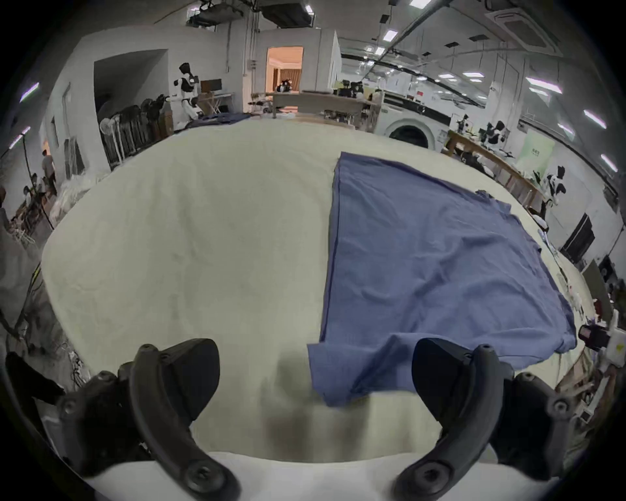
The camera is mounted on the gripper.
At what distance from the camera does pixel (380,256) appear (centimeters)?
That's 19.7cm.
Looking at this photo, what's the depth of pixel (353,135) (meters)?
About 0.687m.
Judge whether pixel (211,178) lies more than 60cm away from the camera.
No
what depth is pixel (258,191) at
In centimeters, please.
I'd say 26.3cm.
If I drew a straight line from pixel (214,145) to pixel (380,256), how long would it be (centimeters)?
Approximately 52.0cm.
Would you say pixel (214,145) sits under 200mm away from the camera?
No
